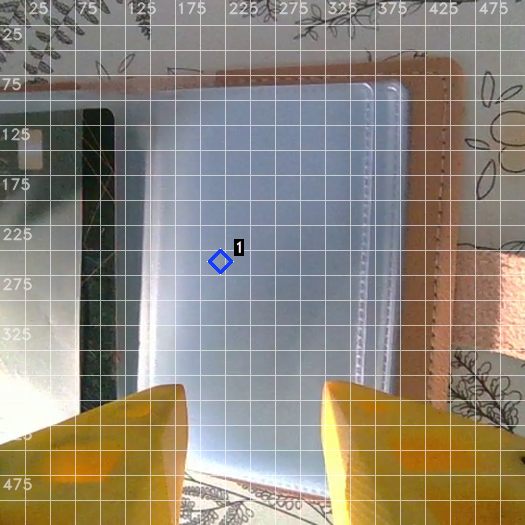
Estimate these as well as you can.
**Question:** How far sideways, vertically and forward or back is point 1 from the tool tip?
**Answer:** left: 0.008 m, up: 0.013 m and forward: 0.035 m

